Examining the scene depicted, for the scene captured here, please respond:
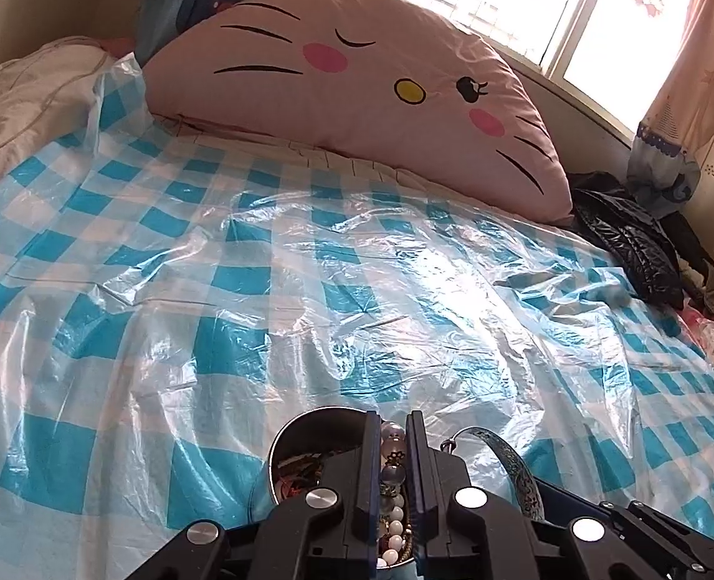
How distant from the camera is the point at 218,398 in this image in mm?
229

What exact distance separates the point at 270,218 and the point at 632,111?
1.50 metres

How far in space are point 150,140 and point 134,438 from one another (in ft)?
1.92

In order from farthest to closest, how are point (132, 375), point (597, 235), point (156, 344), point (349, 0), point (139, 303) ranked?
point (597, 235) → point (349, 0) → point (139, 303) → point (156, 344) → point (132, 375)

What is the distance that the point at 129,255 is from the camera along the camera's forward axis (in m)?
0.33

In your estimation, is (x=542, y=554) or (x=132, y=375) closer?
(x=542, y=554)

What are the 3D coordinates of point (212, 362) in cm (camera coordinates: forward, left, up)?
(25.0, 10.1, -4.8)

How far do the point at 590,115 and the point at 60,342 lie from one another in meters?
1.47

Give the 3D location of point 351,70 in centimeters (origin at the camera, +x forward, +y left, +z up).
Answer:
(71.9, 1.9, 46.5)

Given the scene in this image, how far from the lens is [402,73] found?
74.0cm

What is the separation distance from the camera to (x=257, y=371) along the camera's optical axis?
0.26 metres

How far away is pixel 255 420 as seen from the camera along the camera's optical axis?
228 mm

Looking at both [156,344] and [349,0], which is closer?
[156,344]

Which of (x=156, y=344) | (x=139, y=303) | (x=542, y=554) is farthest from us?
(x=139, y=303)

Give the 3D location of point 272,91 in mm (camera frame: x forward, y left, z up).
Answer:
(695, 176, 404)

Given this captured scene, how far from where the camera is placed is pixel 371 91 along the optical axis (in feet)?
2.42

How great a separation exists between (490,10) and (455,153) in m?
0.79

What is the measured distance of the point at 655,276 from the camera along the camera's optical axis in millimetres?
751

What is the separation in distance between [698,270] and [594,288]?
2.665 ft

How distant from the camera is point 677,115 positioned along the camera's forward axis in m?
0.91

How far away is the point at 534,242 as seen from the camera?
77.4cm

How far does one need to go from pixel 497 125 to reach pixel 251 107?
550 mm

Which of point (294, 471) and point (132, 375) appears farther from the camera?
point (132, 375)
